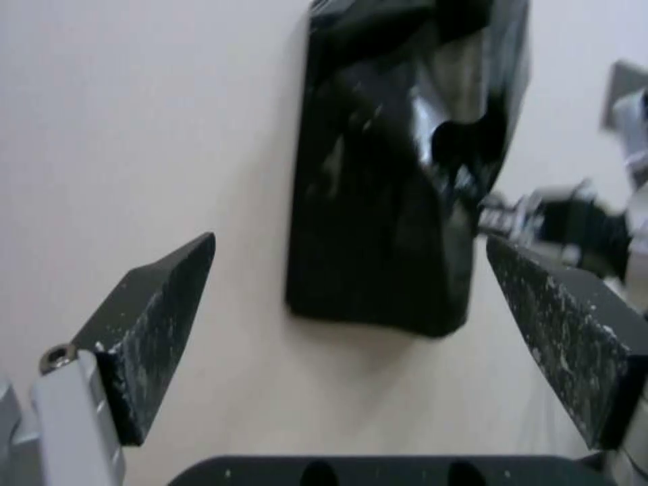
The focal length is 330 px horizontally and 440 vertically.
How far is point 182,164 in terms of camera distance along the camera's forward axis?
0.38 metres

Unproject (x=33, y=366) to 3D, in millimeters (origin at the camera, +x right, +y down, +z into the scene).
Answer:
(-310, 95, 346)

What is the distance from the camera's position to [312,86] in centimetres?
38.7

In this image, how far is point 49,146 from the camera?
32.7 centimetres

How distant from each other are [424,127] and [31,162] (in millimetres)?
401

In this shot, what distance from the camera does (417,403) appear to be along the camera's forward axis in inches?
22.75

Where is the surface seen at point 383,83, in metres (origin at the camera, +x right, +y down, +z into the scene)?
(0.064, -0.132, 0.354)

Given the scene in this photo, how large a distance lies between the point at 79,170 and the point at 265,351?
0.873 feet

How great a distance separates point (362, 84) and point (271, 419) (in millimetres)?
355

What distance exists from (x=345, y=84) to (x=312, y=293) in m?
0.20

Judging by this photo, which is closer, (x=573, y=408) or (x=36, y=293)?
(x=573, y=408)

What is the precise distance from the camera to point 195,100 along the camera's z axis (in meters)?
0.38

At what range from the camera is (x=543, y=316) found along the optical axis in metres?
0.10

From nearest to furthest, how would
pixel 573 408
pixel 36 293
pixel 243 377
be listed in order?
pixel 573 408, pixel 36 293, pixel 243 377

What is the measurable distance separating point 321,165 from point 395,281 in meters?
0.15

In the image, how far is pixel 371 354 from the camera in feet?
1.71

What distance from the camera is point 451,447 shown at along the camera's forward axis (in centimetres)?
63.9

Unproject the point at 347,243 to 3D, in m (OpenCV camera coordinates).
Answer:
(0.031, -0.003, 0.420)

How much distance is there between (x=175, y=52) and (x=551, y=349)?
0.40 m

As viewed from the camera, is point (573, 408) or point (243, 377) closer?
point (573, 408)

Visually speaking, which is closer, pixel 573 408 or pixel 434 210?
pixel 573 408

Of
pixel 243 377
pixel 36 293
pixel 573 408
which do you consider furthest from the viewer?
pixel 243 377

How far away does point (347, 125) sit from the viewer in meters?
0.38
